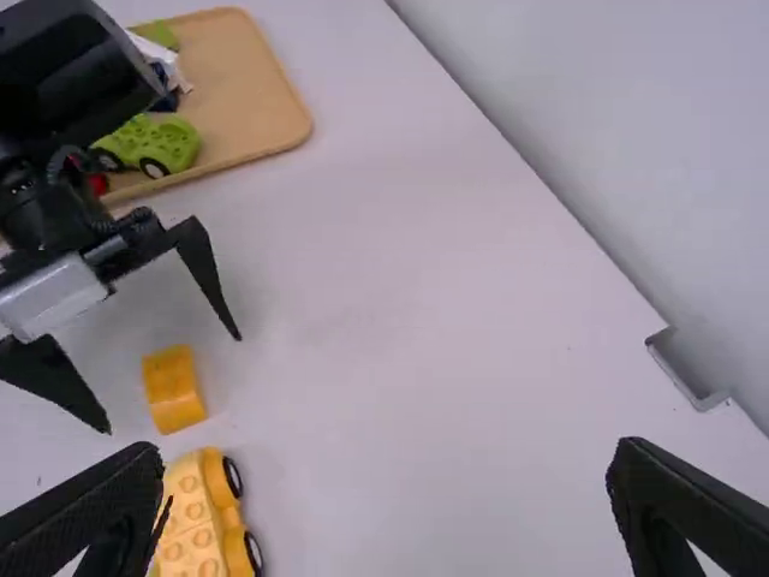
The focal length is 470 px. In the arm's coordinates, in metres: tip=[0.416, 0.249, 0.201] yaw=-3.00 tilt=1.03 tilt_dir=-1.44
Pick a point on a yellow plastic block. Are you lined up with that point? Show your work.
Yellow plastic block: at (172, 390)
Going straight down, the gripper lands at: (379, 554)
Offset right in the picture ≈ -0.145 m
Offset up in the picture ≈ 0.097 m
Picture right, in the arm's axes = (cos(yaw), sin(yaw)) = (cos(-3.00), sin(-3.00)) = (-0.990, -0.141)
Picture up, in the arm's axes = (-sin(yaw), cos(yaw)) = (0.141, -0.990)
Move = offset right × picture right + offset up × picture up = -0.145 × (-0.990, -0.141) + 0.097 × (0.141, -0.990) = (0.157, -0.076) m
Target = tip + move = (0.416, 0.249) + (0.157, -0.076) = (0.573, 0.173) m
Distance to move = √(0.157² + (-0.076)²) = 0.174 m
Lined up (within 0.02 m)? 0.174 ≥ 0.02, so no
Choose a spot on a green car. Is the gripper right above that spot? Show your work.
Green car: at (150, 144)
Going straight down, the gripper lands at: (379, 554)
Offset right in the picture ≈ -0.219 m
Offset up in the picture ≈ 0.333 m
Picture right, in the arm's axes = (cos(yaw), sin(yaw)) = (cos(-3.00), sin(-3.00)) = (-0.990, -0.141)
Picture up, in the arm's axes = (-sin(yaw), cos(yaw)) = (0.141, -0.990)
Move = offset right × picture right + offset up × picture up = -0.219 × (-0.990, -0.141) + 0.333 × (0.141, -0.990) = (0.264, -0.299) m
Target = tip + move = (0.416, 0.249) + (0.264, -0.299) = (0.680, -0.050) m
Distance to move = √(0.264² + (-0.299)²) = 0.399 m
Lined up (within 0.02 m)? 0.399 ≥ 0.02, so no
